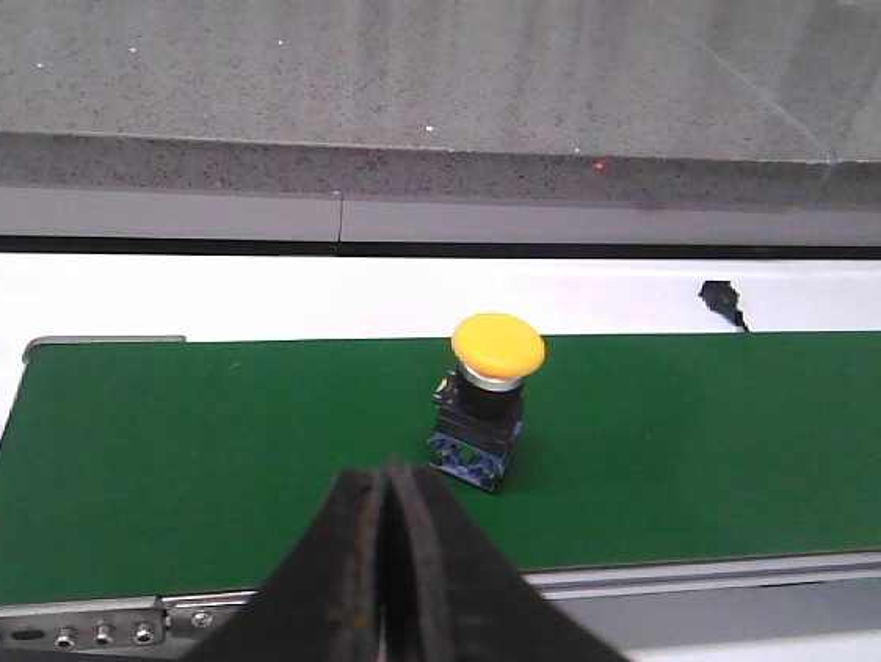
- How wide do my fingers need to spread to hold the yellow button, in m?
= 0.039
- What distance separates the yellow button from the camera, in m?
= 0.326
